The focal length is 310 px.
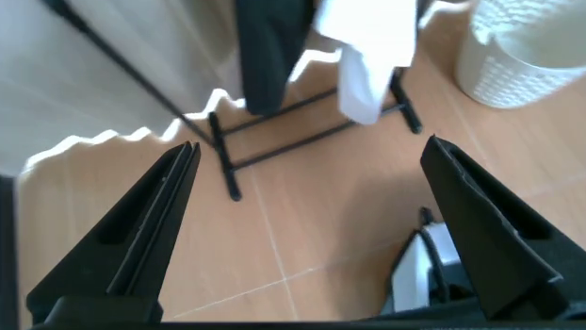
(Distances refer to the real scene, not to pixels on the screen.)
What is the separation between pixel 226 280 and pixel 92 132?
2.916ft

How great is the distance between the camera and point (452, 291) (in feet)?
2.69

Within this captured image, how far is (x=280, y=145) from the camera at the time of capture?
1.27 meters

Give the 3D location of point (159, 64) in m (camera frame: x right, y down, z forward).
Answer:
(-0.456, -0.344, 1.036)

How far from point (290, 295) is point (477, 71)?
1.01m

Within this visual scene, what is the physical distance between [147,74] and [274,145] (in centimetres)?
54.0

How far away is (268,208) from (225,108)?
50.1 cm

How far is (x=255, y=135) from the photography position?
1.30 metres

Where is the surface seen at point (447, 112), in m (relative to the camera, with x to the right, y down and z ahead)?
(0.604, -0.204, 1.197)

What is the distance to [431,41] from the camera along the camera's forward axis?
1.30 metres

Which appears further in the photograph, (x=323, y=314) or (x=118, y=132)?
(x=118, y=132)

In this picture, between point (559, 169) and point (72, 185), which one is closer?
point (559, 169)

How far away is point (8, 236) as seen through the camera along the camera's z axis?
1358 millimetres

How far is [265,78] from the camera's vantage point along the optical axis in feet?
1.62

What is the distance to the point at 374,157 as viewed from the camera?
1.19 m

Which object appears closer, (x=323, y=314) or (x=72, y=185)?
(x=323, y=314)

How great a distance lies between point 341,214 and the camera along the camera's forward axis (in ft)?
3.79

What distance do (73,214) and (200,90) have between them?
823 mm

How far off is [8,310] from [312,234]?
4.290 ft

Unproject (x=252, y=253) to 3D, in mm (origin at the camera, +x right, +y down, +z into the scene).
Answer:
(-157, 337, 1174)

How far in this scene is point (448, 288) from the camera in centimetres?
81.6
